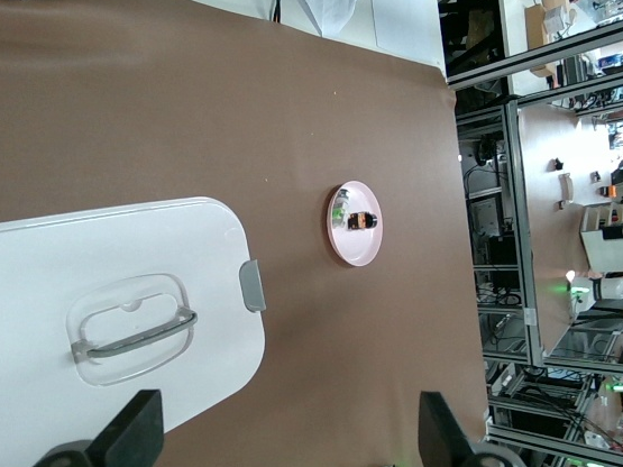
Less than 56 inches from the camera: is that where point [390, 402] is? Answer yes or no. yes
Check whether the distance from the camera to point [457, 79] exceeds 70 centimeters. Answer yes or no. yes
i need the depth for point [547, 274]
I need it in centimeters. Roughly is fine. 206 centimeters
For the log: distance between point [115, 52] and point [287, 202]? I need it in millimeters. 365 millimeters
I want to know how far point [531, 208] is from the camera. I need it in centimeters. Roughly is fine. 194 centimeters
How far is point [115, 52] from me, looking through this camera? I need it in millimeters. 598 millimeters
